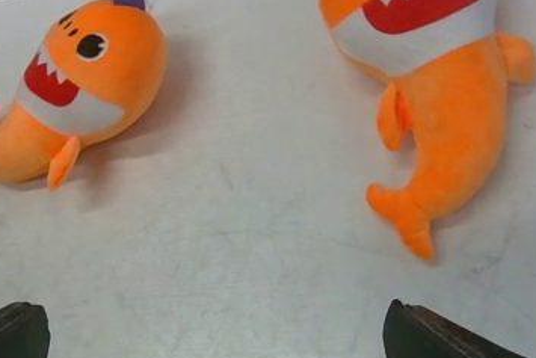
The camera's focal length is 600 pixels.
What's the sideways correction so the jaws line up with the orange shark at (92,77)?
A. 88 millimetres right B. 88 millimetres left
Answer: B.
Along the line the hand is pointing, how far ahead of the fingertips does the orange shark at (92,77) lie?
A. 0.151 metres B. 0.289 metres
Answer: B.
